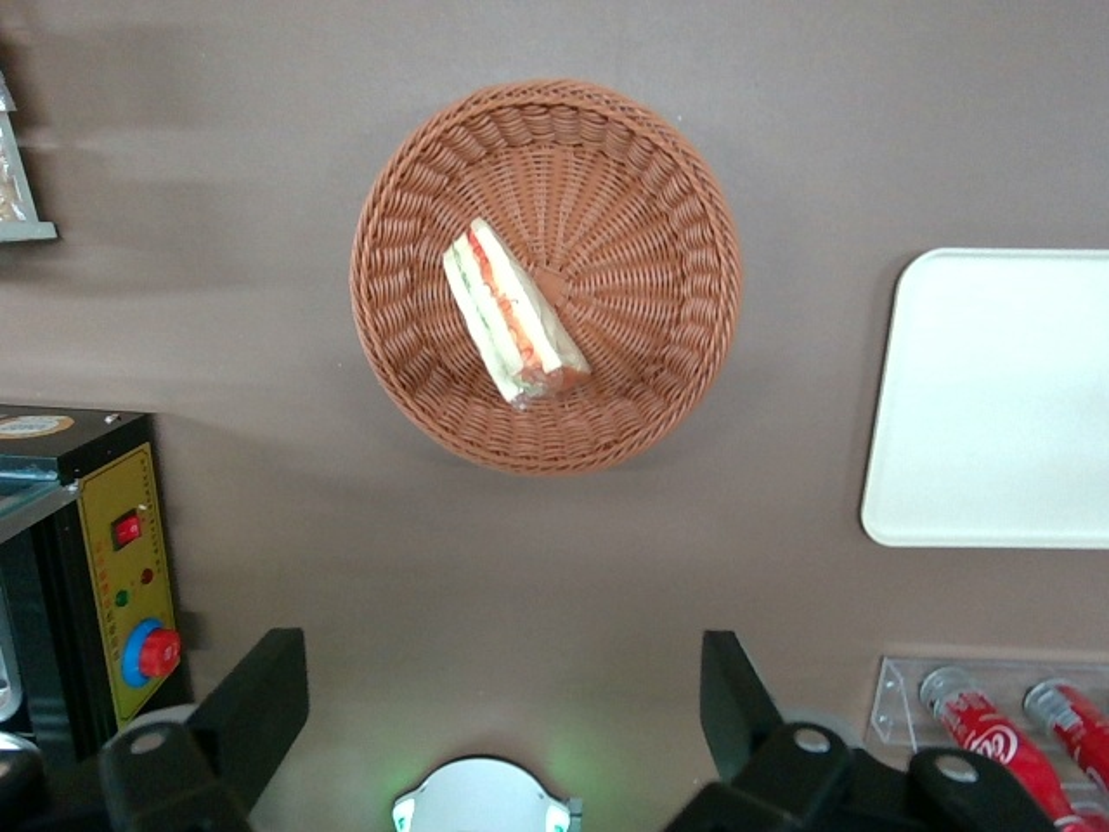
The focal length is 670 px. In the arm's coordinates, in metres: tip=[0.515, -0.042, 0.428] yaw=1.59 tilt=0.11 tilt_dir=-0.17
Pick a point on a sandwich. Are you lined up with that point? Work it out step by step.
Sandwich: pixel (529, 354)
Spot straight below the gripper: (547, 380)
Error right in the image ≈ -0.012 m
Error up in the image ≈ 0.016 m
Image right, in the arm's axes = (cos(yaw), sin(yaw)) = (cos(1.59), sin(1.59)) = (-0.019, 1.000)
Image up, in the arm's axes = (-sin(yaw), cos(yaw)) = (-1.000, -0.019)
Move = error right × image right + error up × image up = -0.012 × (-0.019, 1.000) + 0.016 × (-1.000, -0.019) = (-0.016, -0.012) m
Goal = tip + move = (0.515, -0.042) + (-0.016, -0.012) = (0.499, -0.054) m
Length of the move = √((-0.016)² + (-0.012)²) = 0.02000 m
Lined up (within 0.02 m)? 0.02000 ≥ 0.02, so no
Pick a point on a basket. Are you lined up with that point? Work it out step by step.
Basket: pixel (607, 203)
Spot straight below the gripper: (547, 380)
Error right in the image ≈ 0.045 m
Error up in the image ≈ 0.116 m
Image right, in the arm's axes = (cos(yaw), sin(yaw)) = (cos(1.59), sin(1.59)) = (-0.019, 1.000)
Image up, in the arm's axes = (-sin(yaw), cos(yaw)) = (-1.000, -0.019)
Move = error right × image right + error up × image up = 0.045 × (-0.019, 1.000) + 0.116 × (-1.000, -0.019) = (-0.117, 0.043) m
Goal = tip + move = (0.515, -0.042) + (-0.117, 0.043) = (0.398, 0.001) m
Length of the move = √((-0.117)² + 0.043²) = 0.125 m
Lined up (within 0.02 m)? 0.125 ≥ 0.02, so no
